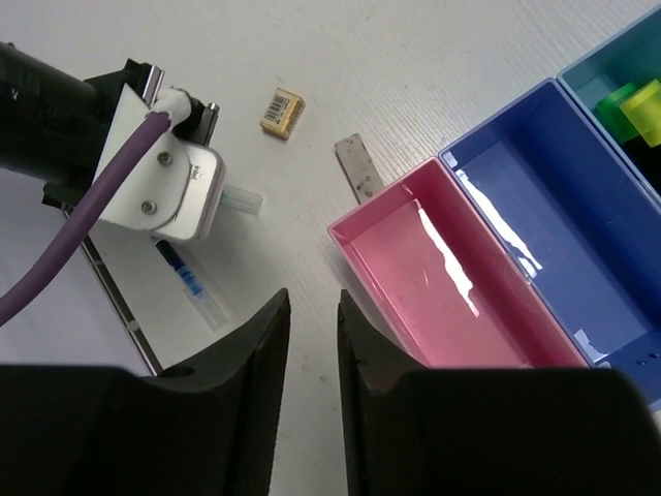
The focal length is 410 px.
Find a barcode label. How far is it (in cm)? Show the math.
Location: (279, 105)
Edges: (270, 121), (283, 96)
Size in pixels = sqrt((283 - 270)^2 + (121 - 96)^2) = 28 px
Physical size ≈ 2.1 cm
Depth = focal length * physical size / size in pixels = 410 * 2.1 / 28 = 30.8 cm
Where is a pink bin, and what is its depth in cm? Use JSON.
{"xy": [460, 307], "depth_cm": 27.9}
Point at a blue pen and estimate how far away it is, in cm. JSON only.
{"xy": [200, 299], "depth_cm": 31.8}
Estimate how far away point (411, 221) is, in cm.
29.0
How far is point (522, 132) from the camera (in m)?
0.27
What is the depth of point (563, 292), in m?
0.27
